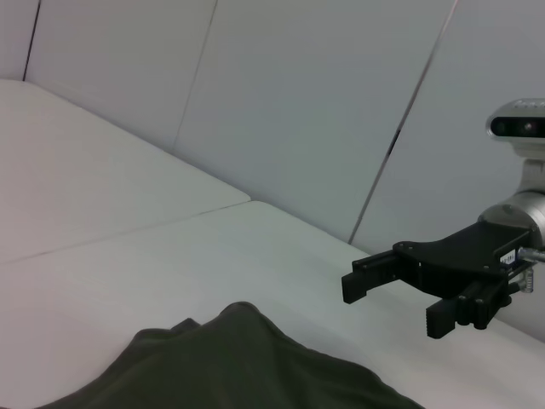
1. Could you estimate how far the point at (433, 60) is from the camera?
The point at (433, 60) sits about 78.7 cm away.
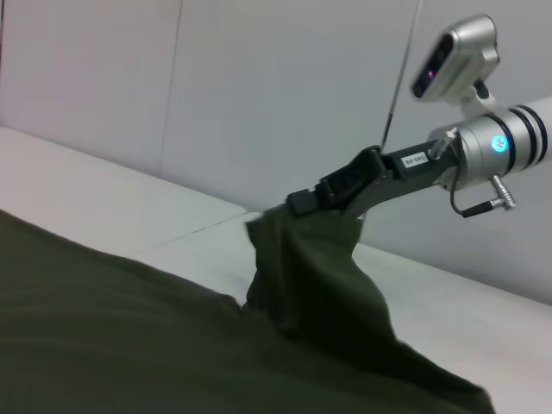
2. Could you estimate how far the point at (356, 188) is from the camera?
The point at (356, 188) sits about 45.4 cm away.
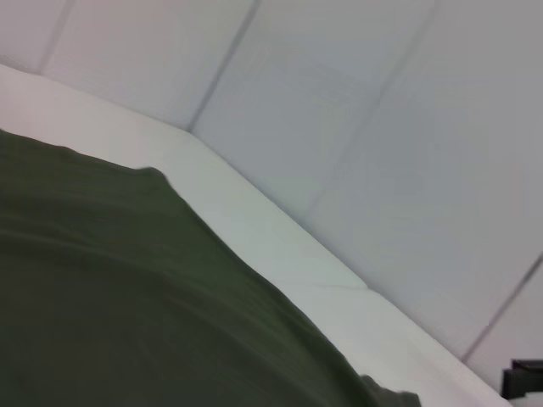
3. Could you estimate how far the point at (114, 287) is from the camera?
The point at (114, 287) sits about 43.5 cm away.
